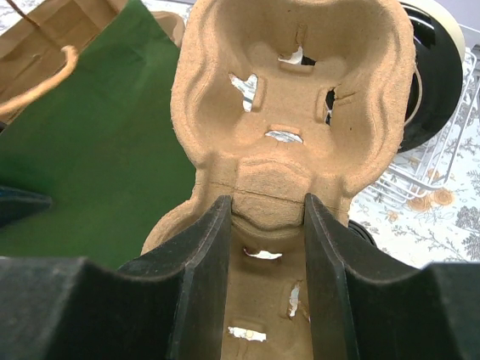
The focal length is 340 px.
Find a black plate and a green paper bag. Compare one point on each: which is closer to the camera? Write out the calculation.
Black plate: pixel (438, 60), depth ~ 41.1 cm
Green paper bag: pixel (95, 147), depth ~ 25.8 cm
Compare the depths: 25.8 < 41.1
Answer: green paper bag
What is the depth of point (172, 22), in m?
0.593
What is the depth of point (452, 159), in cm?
54.6
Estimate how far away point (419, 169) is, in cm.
53.7
